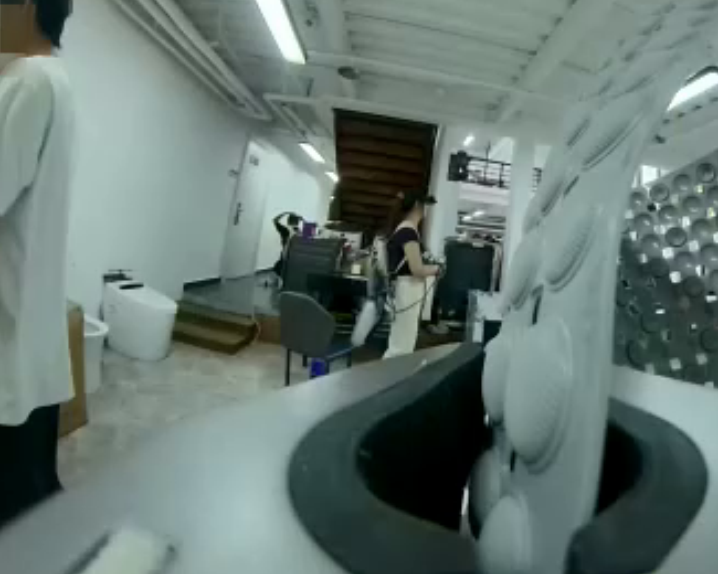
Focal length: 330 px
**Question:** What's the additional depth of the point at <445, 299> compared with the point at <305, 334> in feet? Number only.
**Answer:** 4.5

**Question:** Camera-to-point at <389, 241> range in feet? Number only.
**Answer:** 7.6

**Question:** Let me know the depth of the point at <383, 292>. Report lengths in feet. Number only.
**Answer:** 7.9

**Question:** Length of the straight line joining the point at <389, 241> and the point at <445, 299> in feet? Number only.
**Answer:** 5.5

